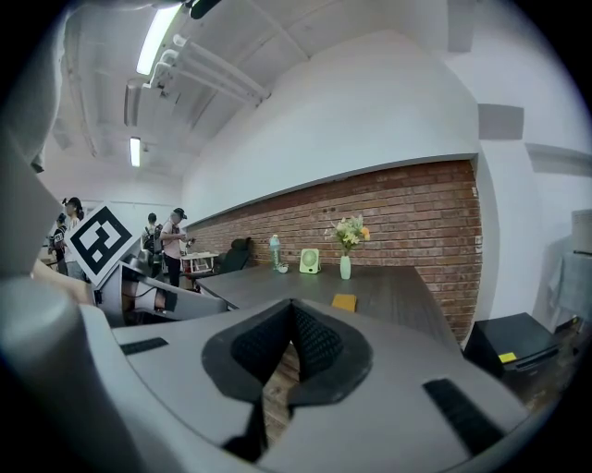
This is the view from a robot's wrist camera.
Checking: how far is the calculator seen at (x=344, y=302) from my camera right now? A rough figure will do. Spell it out.
Answer:
Forty-four centimetres.
How much distance separates the camera from the brick wall seen at (x=406, y=222)? A rough figure will do. Spell it out.
Answer:
Seventy-eight centimetres.
Say whether pixel (x=280, y=268) is located less than 200 centimetres from the camera that shot this.
Answer:
Yes.
For this image, determine the depth of the worktop seen at (x=397, y=287). A rough figure will do. Spell it out.
Answer:
Fifty-one centimetres.
Is pixel (x=293, y=159) in front of pixel (x=359, y=152), as seen from the camera?
Answer:
No.
Can you tell me whether pixel (x=343, y=220) or pixel (x=293, y=253) is closer to the camera?
Answer:
Pixel (x=343, y=220).
